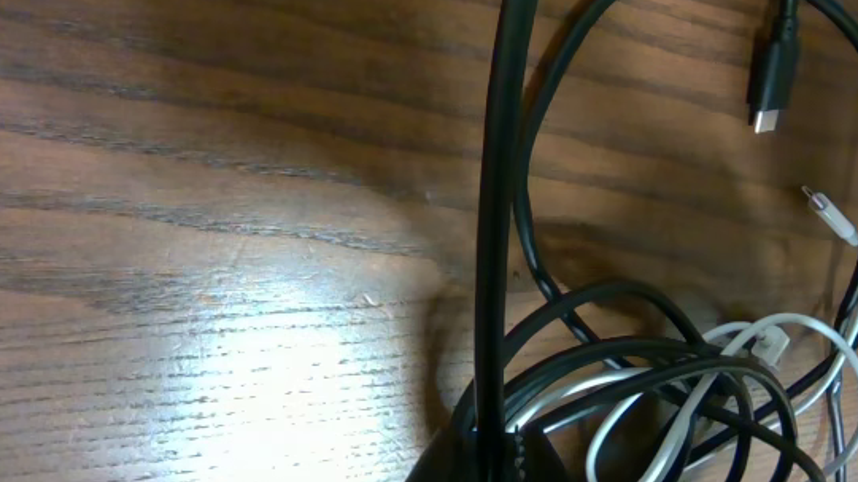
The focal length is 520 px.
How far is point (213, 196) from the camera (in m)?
0.115
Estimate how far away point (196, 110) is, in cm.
10.8
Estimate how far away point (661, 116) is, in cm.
15.1
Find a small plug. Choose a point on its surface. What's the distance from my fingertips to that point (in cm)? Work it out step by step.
Where the fingertips would meet: at (486, 455), depth ~ 9.5 cm
Small plug: at (776, 66), depth ~ 15.3 cm
Forward = object depth - fingertip depth = 15.3 - 9.5 = 5.8 cm
Right of the fingertips ~ 8.6 cm
Down from the fingertips ~ -9.5 cm
Straight-line distance = sqrt(forward**2 + right**2 + down**2) = sqrt(5.8**2 + 8.6**2 + (-9.5)**2) = 14.1 cm
